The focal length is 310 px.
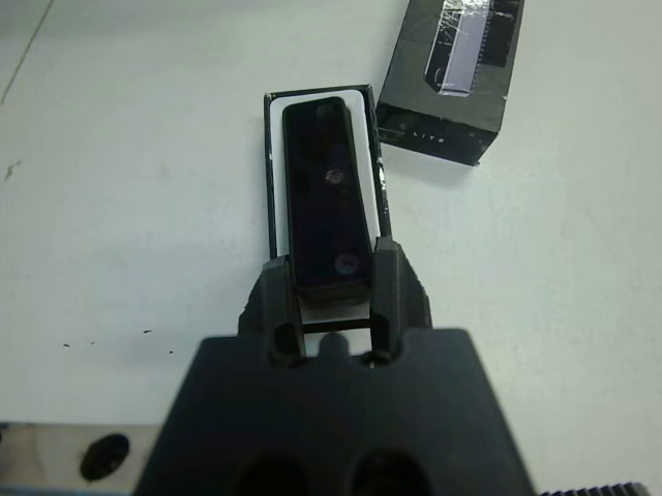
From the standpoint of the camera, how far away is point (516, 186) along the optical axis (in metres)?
0.15

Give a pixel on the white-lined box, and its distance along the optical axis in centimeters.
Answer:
[275, 186], 12.5 centimeters

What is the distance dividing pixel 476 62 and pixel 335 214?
95 millimetres

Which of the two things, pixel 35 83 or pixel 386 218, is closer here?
pixel 386 218

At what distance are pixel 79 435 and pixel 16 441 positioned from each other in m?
0.03

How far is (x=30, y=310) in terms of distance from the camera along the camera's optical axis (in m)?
0.14

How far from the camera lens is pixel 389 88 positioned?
132 millimetres

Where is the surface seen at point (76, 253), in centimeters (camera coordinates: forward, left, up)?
(14.0, 12.3, 0.5)

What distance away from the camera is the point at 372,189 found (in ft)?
0.41

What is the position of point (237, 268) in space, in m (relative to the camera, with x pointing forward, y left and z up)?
(0.139, 0.048, -0.001)

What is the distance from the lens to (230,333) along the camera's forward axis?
0.438 ft

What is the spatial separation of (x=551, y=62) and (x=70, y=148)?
256 millimetres

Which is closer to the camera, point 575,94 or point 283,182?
point 283,182

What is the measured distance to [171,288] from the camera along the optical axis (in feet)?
0.45

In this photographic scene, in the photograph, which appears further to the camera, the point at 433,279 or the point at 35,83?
the point at 35,83

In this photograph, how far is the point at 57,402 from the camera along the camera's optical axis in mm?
127

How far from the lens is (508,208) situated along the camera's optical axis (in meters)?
0.15

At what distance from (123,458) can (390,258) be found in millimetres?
133
